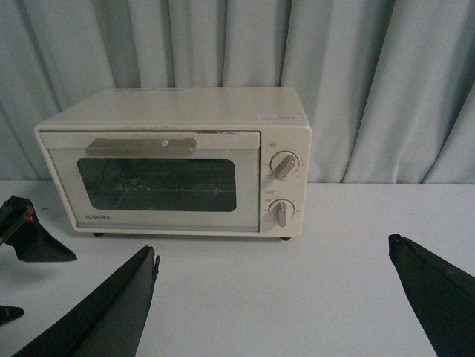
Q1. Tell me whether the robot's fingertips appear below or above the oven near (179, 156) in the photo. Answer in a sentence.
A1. In the photo, the robot's fingertips are below the oven near (179, 156).

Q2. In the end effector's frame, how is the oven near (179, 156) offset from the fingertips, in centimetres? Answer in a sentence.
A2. The fingertips will meet the oven near (179, 156) after a gripper-frame move of 8cm left, 8cm down and 25cm forward.

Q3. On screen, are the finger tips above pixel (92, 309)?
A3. Yes.

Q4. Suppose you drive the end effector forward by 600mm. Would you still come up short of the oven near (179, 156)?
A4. No

